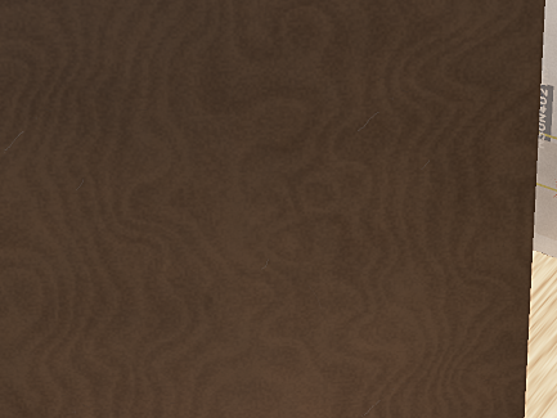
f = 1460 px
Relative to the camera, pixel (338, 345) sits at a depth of 42.7 cm.
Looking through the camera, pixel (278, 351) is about 42.7 cm away.
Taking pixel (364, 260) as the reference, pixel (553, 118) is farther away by 15.7 cm.
